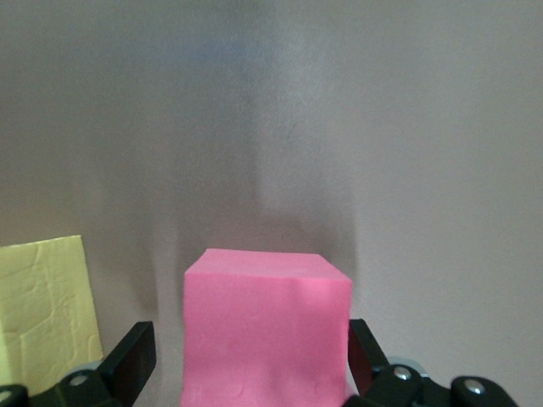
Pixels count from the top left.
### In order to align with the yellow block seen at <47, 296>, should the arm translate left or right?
left

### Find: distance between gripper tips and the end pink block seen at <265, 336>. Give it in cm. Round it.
5 centimetres

